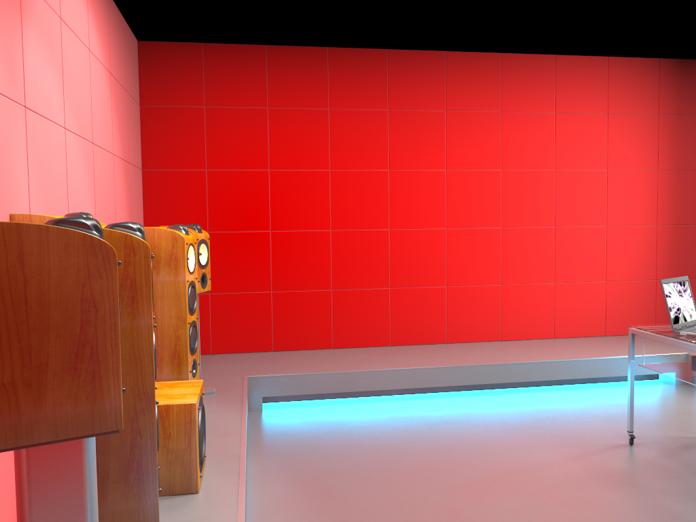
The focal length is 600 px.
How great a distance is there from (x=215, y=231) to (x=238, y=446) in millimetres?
2377

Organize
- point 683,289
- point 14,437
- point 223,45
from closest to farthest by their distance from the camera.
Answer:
point 14,437, point 683,289, point 223,45

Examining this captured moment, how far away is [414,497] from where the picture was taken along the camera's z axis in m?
2.84

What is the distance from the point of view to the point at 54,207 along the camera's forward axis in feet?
8.57

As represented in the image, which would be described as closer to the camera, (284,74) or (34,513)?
(34,513)

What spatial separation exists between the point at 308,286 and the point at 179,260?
206cm

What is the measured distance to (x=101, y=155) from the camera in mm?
3466

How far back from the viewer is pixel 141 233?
1692mm

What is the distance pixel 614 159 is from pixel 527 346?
1.87 metres

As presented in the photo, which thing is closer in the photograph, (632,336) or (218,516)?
(218,516)

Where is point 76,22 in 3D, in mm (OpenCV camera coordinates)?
(-1358, -1191, 3014)

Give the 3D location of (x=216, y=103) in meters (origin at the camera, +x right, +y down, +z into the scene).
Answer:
(-1.05, -1.26, 4.82)

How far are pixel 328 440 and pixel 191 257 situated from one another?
1.37 meters

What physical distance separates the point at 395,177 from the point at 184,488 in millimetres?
3342

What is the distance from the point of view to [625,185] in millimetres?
5429

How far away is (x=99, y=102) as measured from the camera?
11.3 ft

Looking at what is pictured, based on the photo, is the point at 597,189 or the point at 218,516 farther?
the point at 597,189

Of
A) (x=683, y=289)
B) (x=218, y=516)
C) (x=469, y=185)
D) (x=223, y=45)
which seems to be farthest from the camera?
(x=469, y=185)

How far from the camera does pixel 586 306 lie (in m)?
5.43

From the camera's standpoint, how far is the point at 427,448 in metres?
3.47

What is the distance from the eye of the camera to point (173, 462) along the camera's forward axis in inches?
91.5

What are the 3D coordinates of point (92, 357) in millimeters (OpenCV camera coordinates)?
(-481, 181, 1135)

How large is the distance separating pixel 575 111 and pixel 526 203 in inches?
36.5
